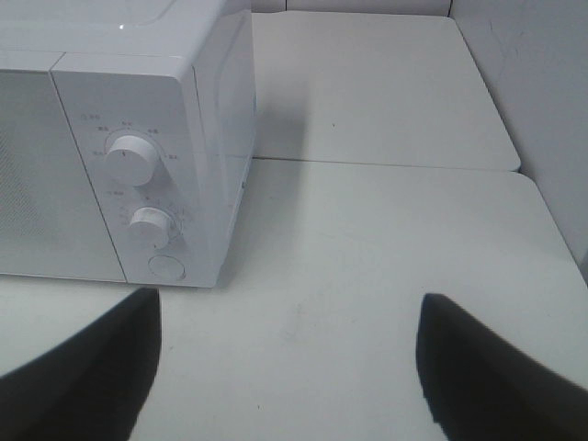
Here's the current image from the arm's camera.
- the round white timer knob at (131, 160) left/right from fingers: Left: 11.7 centimeters
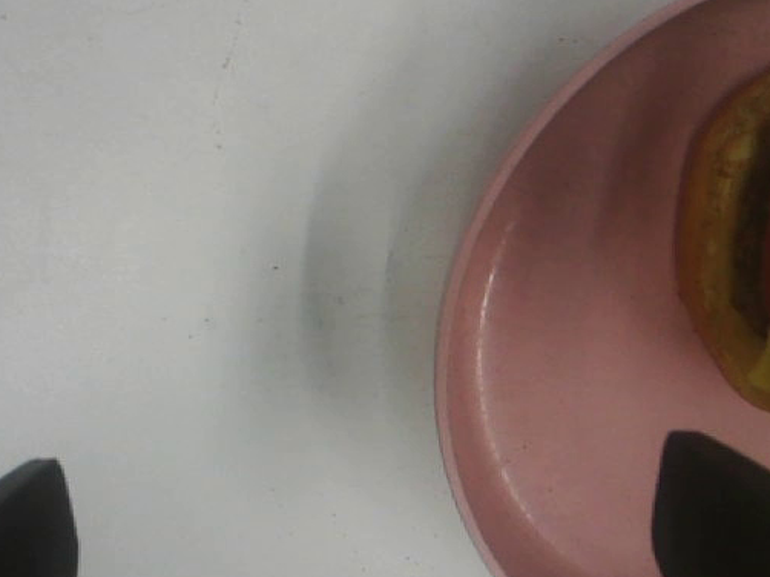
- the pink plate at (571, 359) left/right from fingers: Right: 6.9 centimeters
